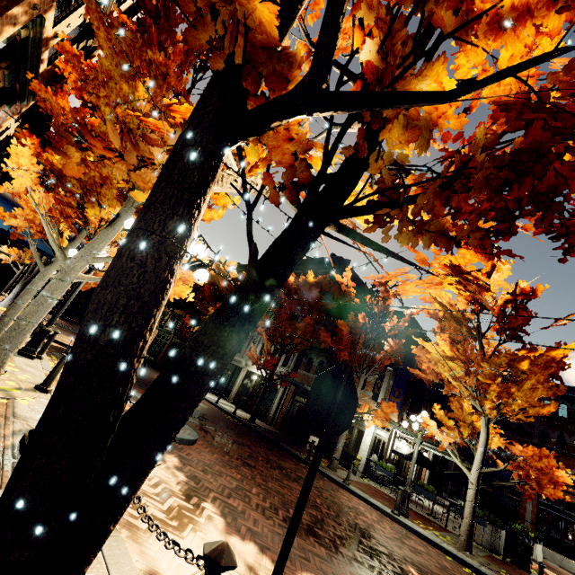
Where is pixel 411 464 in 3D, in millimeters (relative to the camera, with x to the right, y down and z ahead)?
(4690, 6688, 10836)

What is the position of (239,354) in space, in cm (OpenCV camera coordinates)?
(-451, 629, 2700)

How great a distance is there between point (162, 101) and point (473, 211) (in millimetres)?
5898

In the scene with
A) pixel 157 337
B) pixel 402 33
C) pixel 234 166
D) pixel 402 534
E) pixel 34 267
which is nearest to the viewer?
pixel 402 33

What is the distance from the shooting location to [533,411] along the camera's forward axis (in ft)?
31.3

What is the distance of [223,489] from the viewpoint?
17.8 ft

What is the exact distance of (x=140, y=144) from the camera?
1.22 m

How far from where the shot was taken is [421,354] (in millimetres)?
12000

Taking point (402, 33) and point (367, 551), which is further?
point (367, 551)

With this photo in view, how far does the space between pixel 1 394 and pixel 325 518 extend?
6.72m

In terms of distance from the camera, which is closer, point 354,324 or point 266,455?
point 266,455

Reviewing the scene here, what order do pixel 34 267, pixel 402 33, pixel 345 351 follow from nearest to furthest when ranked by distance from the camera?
pixel 402 33, pixel 345 351, pixel 34 267

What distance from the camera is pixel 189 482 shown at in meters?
5.03

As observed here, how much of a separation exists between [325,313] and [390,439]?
379 inches

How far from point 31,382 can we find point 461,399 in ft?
43.3

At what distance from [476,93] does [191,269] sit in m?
44.9

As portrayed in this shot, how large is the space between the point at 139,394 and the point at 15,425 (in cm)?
719

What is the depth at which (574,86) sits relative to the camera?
1253mm

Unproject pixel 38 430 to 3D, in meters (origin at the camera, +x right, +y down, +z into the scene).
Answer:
(-0.80, 0.46, 0.92)

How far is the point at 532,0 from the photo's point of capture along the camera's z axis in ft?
4.35

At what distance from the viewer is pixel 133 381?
3.49 feet

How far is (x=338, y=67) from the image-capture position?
2.83 metres

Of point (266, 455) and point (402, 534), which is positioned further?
point (266, 455)
